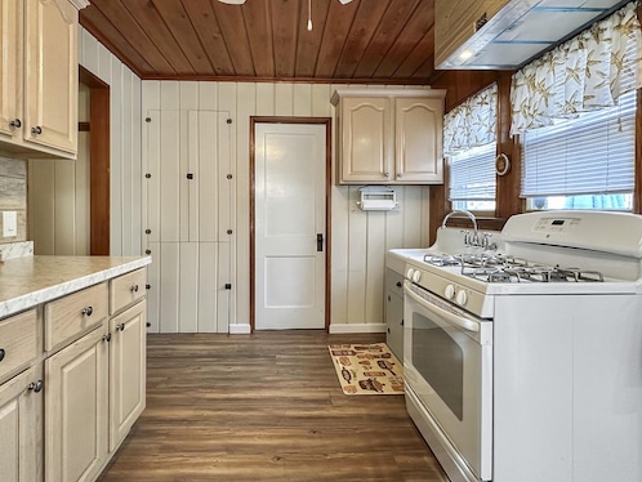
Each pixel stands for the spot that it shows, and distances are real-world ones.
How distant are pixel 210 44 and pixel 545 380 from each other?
290cm

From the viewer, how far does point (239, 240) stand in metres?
3.54

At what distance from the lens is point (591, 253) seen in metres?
1.65

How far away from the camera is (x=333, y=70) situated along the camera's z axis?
10.8ft

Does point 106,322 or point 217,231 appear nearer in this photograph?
point 106,322

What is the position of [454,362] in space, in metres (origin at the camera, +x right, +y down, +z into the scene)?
(0.54, 0.49, 1.60)

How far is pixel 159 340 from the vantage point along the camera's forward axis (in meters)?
3.33

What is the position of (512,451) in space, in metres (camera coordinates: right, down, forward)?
(0.67, 0.74, 1.41)

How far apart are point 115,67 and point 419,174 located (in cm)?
271

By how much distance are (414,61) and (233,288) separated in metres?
2.61

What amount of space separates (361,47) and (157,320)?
301 cm

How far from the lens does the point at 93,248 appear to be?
2802 millimetres

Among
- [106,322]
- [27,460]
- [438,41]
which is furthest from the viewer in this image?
[438,41]

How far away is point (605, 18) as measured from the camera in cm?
162

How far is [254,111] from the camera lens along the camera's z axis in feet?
11.4

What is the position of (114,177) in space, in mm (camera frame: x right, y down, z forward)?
(-1669, -518, 2862)

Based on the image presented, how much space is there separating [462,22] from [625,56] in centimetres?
67

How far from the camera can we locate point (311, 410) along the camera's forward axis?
2.29 meters

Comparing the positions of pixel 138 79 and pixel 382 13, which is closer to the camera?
pixel 382 13

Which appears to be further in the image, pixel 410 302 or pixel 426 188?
pixel 426 188

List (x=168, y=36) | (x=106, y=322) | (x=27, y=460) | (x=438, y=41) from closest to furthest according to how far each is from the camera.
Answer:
(x=27, y=460) < (x=106, y=322) < (x=438, y=41) < (x=168, y=36)

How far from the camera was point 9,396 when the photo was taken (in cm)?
101

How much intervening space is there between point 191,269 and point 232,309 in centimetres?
55
